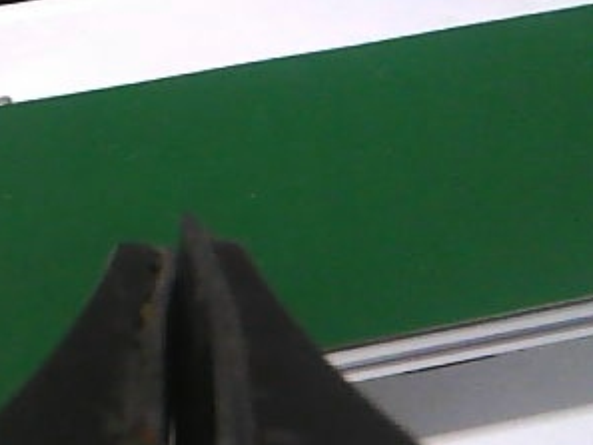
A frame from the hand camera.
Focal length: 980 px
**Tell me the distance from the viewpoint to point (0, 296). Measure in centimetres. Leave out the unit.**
34.9

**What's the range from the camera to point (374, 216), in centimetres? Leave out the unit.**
37.8

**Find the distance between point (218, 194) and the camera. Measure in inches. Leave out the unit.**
15.1

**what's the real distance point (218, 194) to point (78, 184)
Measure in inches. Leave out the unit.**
2.2

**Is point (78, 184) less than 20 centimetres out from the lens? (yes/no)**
No

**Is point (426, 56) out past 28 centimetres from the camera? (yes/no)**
Yes

